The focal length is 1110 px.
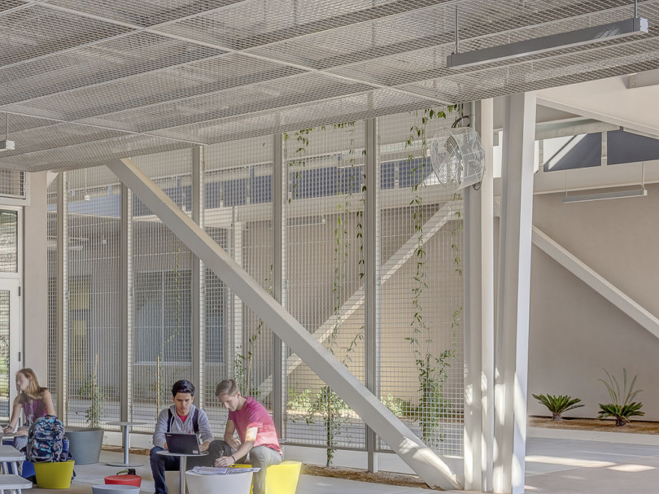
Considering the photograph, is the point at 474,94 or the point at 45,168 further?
the point at 45,168

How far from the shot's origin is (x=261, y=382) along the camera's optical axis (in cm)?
1184

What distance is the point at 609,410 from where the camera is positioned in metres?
17.4

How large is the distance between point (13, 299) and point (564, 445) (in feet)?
24.2

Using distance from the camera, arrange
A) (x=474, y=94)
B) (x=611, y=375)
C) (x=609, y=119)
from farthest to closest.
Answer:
(x=611, y=375)
(x=609, y=119)
(x=474, y=94)

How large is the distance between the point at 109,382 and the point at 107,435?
2.53 ft

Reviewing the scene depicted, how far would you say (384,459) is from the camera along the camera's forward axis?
1074 cm

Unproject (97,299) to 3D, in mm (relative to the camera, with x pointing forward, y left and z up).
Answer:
(13701, 2915, -646)

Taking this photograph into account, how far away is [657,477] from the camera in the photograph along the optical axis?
11.0 m

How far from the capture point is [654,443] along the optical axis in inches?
585

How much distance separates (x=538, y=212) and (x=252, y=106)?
1003 cm

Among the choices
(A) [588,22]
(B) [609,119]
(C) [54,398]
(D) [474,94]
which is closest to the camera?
(A) [588,22]

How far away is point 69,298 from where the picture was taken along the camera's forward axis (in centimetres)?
1397

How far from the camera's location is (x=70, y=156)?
1255cm

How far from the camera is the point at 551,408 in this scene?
57.3 feet

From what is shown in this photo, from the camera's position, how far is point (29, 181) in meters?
13.7

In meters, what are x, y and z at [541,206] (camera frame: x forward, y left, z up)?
(18.99, -3.50, 0.65)

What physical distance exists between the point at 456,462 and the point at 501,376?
1.04 m

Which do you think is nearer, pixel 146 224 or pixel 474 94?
pixel 474 94

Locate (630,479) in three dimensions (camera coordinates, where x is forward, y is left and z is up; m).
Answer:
(10.75, -2.85, -2.23)

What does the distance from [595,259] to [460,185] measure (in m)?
9.12

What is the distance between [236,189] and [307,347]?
2372 mm

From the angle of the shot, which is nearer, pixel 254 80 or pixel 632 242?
pixel 254 80
